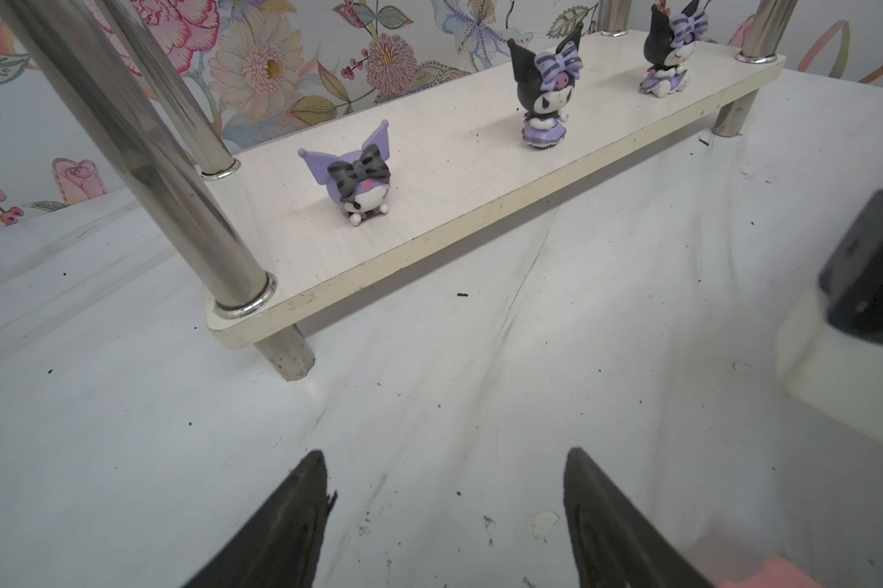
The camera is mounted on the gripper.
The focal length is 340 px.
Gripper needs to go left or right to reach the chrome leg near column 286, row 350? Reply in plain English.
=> The lateral correction needed for the chrome leg near column 286, row 350 is to the left.
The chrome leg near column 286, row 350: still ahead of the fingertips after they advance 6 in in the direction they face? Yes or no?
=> No.
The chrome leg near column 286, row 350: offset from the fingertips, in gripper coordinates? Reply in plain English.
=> In the end effector's own frame, reaching the chrome leg near column 286, row 350 takes a move of 3.6 in to the left, 1.5 in down and 4.0 in forward.
